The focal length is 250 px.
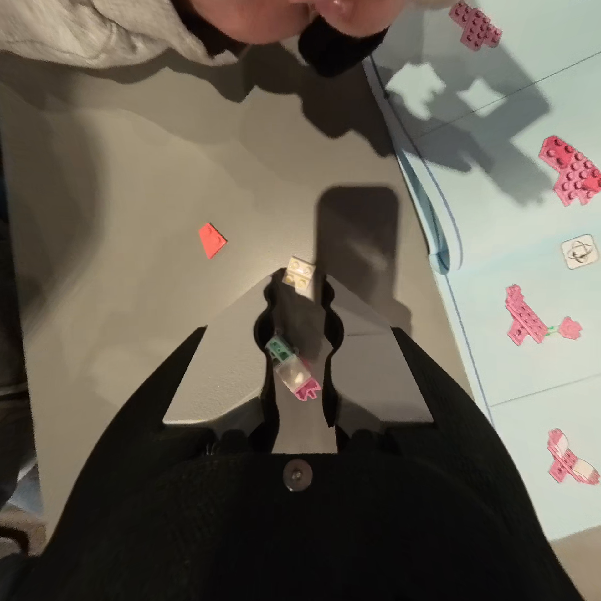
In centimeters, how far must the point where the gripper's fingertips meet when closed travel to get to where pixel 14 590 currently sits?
30.3

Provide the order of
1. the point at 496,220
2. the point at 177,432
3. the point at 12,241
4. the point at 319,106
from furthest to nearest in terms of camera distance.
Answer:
the point at 12,241 > the point at 319,106 > the point at 496,220 > the point at 177,432

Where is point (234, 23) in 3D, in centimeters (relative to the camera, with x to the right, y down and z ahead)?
(-2.5, -10.6, 9.6)

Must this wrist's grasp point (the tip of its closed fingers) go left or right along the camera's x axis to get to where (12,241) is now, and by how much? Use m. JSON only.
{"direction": "left", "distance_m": 0.189}

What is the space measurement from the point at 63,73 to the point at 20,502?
457mm

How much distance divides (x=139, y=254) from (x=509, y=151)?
0.207 meters

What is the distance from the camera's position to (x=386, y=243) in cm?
15.0

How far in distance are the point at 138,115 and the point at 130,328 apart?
132 mm

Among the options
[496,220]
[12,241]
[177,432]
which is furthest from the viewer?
[12,241]

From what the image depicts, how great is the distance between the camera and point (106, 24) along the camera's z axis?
0.113 metres

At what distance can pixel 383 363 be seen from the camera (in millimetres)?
80

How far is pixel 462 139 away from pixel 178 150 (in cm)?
15.6

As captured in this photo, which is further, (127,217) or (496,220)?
(127,217)

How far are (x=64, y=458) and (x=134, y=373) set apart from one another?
88 mm

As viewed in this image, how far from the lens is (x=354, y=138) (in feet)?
0.474

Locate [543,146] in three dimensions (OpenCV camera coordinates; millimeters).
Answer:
(108, -68, 112)

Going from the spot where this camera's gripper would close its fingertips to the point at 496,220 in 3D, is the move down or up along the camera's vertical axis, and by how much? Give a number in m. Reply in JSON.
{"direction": "up", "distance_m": 0.024}

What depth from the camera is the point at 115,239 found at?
16.1 centimetres

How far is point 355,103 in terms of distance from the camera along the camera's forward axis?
142mm

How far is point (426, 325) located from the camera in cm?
15.4

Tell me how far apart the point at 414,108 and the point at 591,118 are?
0.074m

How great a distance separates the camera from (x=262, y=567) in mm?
39

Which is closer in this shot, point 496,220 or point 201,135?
point 496,220

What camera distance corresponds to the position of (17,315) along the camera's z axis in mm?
192

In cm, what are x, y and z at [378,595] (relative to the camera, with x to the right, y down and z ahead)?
(1.1, 4.3, 3.7)

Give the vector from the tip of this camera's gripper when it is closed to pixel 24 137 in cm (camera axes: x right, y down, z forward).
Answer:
(-17.3, -8.9, 0.5)
